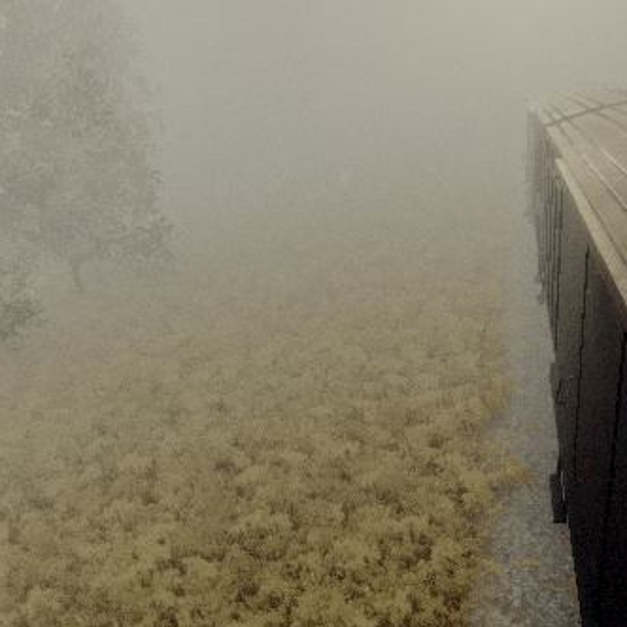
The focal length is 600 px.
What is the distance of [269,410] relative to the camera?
50.1 feet

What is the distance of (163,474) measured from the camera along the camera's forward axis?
41.6 ft

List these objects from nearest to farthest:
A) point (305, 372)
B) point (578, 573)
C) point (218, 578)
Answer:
point (578, 573) < point (218, 578) < point (305, 372)

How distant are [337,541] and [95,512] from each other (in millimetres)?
5476

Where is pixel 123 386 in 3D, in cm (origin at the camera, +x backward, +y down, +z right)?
(-1806, 225, -577)

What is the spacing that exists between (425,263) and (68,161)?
14.3 metres

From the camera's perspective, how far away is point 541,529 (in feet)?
29.5

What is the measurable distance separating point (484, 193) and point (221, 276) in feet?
59.9

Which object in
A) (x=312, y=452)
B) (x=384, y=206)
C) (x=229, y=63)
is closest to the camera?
(x=312, y=452)

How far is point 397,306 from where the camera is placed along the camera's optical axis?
65.1 ft

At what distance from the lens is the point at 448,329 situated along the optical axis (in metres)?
17.4

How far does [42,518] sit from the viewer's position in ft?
38.6

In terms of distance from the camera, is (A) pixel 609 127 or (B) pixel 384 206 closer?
(A) pixel 609 127

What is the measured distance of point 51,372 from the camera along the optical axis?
63.3 ft

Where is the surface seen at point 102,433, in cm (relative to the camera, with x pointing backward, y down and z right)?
(-1569, 322, -564)

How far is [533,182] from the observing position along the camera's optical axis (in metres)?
22.9

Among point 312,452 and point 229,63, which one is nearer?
point 312,452

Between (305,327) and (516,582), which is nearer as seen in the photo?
(516,582)

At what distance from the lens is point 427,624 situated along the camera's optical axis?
26.1 feet
